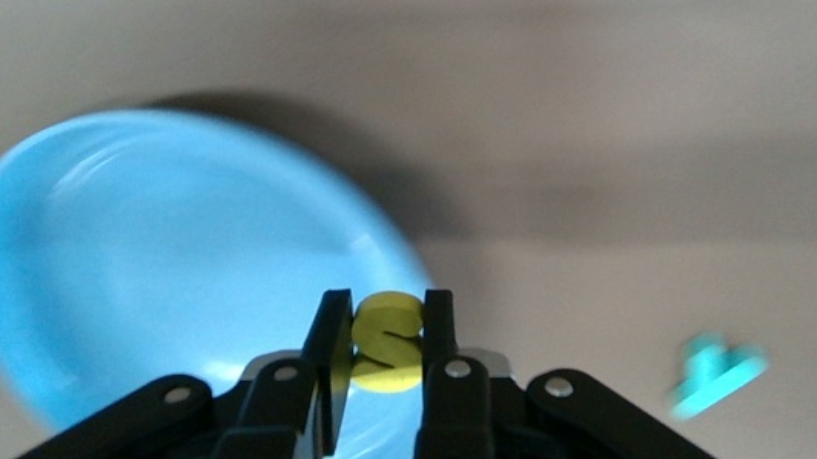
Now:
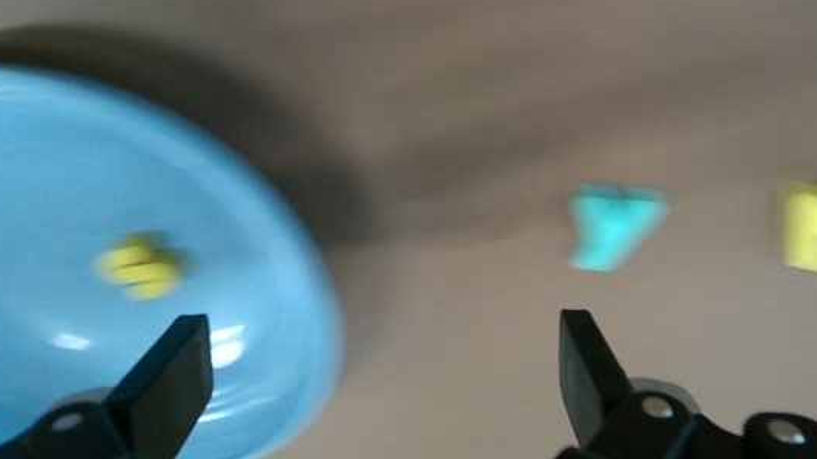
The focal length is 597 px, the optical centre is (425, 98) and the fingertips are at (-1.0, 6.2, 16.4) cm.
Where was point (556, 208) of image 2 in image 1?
[669, 346]
